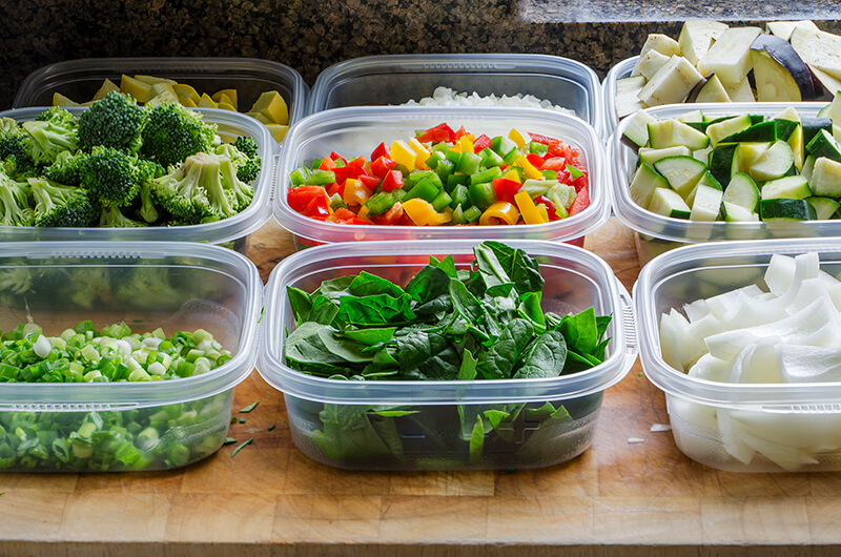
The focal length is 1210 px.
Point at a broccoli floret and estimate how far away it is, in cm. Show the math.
Location: (176, 135)
Edges: (143, 138), (216, 130)
Apparent size = sqrt((216 - 143)^2 + (138 - 130)^2) = 73 px
True size ≈ 4.3 cm
Distance = focal length * true size / apparent size = 1210 * 4.3 / 73 = 71.3 cm
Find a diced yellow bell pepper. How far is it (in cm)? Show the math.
Location: (426, 212)
Edges: (403, 206), (451, 220)
Apparent size = sqrt((451 - 403)^2 + (220 - 206)^2) = 50 px
True size ≈ 2.9 cm
Distance = focal length * true size / apparent size = 1210 * 2.9 / 50 = 70.2 cm
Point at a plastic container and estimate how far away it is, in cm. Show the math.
Location: (444, 397)
Edges: (264, 375), (633, 359)
Apparent size = sqrt((633 - 264)^2 + (375 - 359)^2) = 369 px
True size ≈ 18.1 cm
Distance = focal length * true size / apparent size = 1210 * 18.1 / 369 = 59.4 cm
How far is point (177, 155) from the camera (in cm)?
70.9
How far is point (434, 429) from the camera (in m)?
0.587
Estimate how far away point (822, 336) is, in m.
0.589
